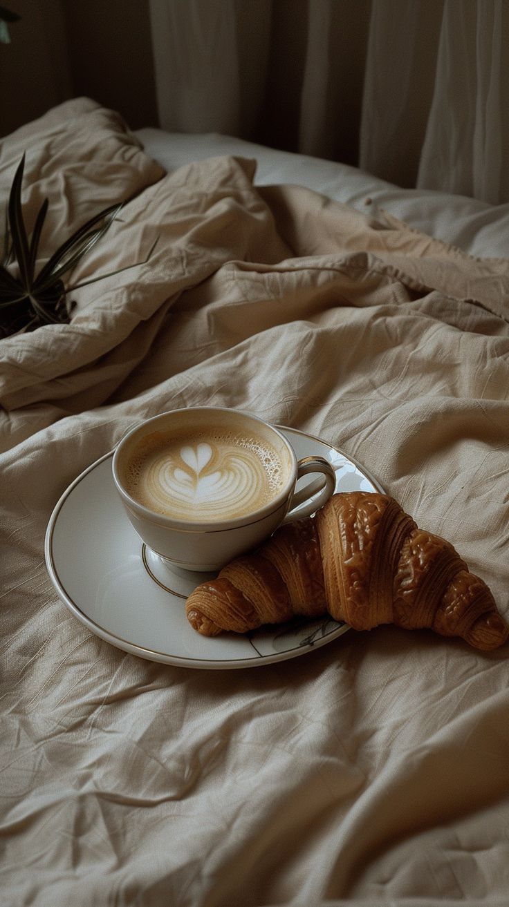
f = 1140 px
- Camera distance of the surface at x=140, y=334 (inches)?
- approx. 32.3 inches
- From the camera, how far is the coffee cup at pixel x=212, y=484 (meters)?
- approx. 0.624 meters
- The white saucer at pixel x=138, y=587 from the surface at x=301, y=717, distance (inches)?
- approx. 4.6 inches
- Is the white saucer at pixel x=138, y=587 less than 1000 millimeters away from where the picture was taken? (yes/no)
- yes
